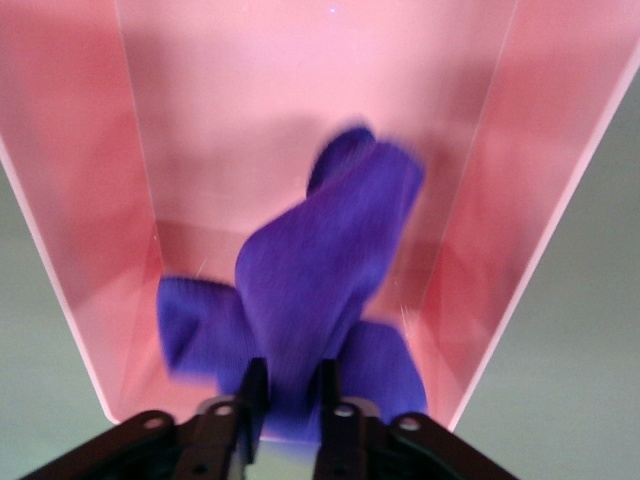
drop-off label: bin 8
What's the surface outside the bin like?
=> plain grey-green surface
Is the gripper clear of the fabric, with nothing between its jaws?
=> No, the fabric is between the jaws.
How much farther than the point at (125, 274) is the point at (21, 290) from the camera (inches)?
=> 3.2 inches
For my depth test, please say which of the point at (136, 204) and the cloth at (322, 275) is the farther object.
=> the point at (136, 204)
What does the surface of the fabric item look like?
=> It looks like a soft knit with a ribbed edge.
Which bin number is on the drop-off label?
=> The drop-off label says bin 8.
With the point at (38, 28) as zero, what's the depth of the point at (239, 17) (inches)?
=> 2.0 inches
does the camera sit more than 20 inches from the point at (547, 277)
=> no
